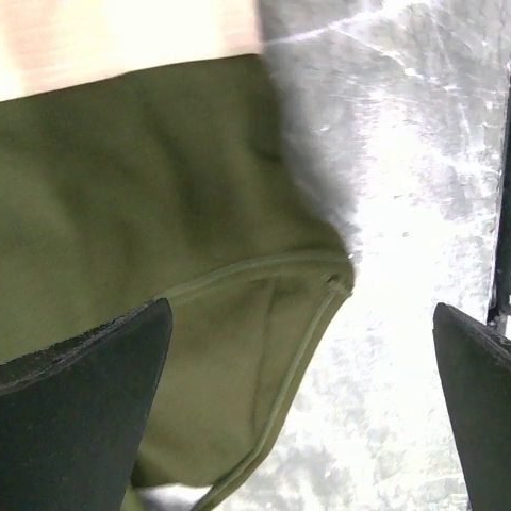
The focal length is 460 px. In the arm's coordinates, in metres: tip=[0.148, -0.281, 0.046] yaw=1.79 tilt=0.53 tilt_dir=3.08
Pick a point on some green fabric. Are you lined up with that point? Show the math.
Green fabric: pixel (83, 199)
Spot straight below the gripper: (289, 267)
Gap right in the picture: about -0.072 m
Gap up in the picture: about 0.030 m
Picture right, in the arm's axes = (cos(yaw), sin(yaw)) = (cos(1.79), sin(1.79)) = (-0.217, 0.976)
Picture up, in the arm's axes = (-sin(yaw), cos(yaw)) = (-0.976, -0.217)
Move = gap right * picture right + gap up * picture up = -0.072 * (-0.217, 0.976) + 0.030 * (-0.976, -0.217) = (-0.014, -0.077) m
Goal = tip + move = (0.148, -0.281) + (-0.014, -0.077) = (0.134, -0.358) m
Distance to move = sqrt((-0.014)^2 + (-0.077)^2) = 0.078 m
Lined up (within 0.02 m)? 0.078 >= 0.02, so no
